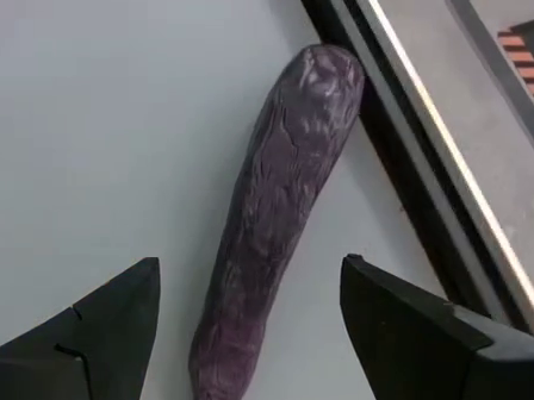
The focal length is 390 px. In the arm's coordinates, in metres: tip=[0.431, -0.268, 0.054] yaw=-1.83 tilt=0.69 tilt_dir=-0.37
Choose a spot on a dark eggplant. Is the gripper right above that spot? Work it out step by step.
Dark eggplant: at (274, 214)
Where the gripper would land: (243, 289)
Gap right in the picture ≈ 0.011 m
Gap up in the picture ≈ 0.026 m
Picture right, in the arm's axes = (cos(yaw), sin(yaw)) = (cos(-1.83), sin(-1.83)) = (-0.256, -0.967)
Picture up, in the arm's axes = (-sin(yaw), cos(yaw)) = (0.967, -0.256)
Move = gap right × picture right + gap up × picture up = 0.011 × (-0.256, -0.967) + 0.026 × (0.967, -0.256) = (0.022, -0.017) m
New position = tip + move = (0.431, -0.268) + (0.022, -0.017) = (0.453, -0.285) m
Length of the move = √(0.022² + (-0.017)²) = 0.028 m
Lined up (within 0.02 m)? 0.028 ≥ 0.02, so no
